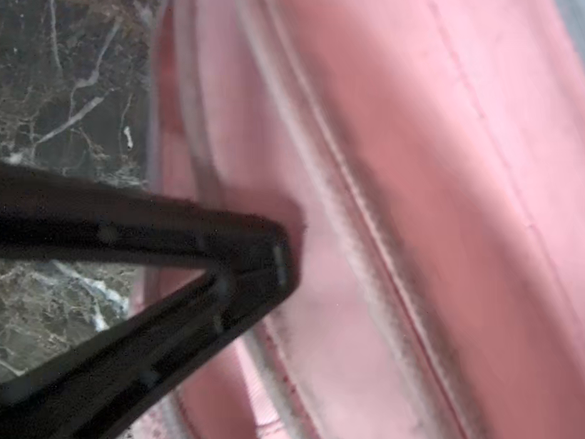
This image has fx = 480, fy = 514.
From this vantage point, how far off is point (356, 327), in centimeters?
~9.5 cm

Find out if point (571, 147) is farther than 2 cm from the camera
yes

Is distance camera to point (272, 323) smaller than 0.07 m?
no

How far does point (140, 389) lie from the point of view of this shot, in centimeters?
~9.6 cm

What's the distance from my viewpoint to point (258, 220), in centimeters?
~9.7 cm

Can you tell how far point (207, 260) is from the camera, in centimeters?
~9.5 cm

